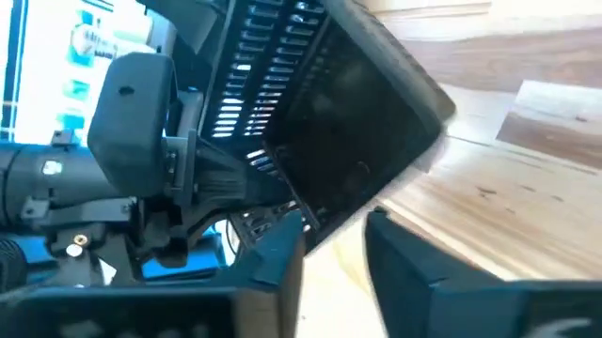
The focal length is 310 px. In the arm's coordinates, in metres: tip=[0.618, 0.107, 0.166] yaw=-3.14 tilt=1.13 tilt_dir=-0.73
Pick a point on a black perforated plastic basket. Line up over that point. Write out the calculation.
Black perforated plastic basket: at (287, 116)
Spot straight below the gripper: (538, 237)
Gap right in the picture ~ -0.101 m
Gap up in the picture ~ 0.092 m
Picture right, in the arm's axes = (cos(yaw), sin(yaw)) = (cos(-3.14), sin(-3.14)) = (-1.000, -0.002)
Picture up, in the arm's axes = (-sin(yaw), cos(yaw)) = (0.002, -1.000)
Move = gap right * picture right + gap up * picture up = -0.101 * (-1.000, -0.002) + 0.092 * (0.002, -1.000) = (0.101, -0.092) m
Target = tip + move = (0.618, 0.107) + (0.101, -0.092) = (0.719, 0.015) m
Length of the move = sqrt(0.101**2 + (-0.092)**2) = 0.137 m
Already lined up (within 0.02 m)? 0.137 >= 0.02, so no
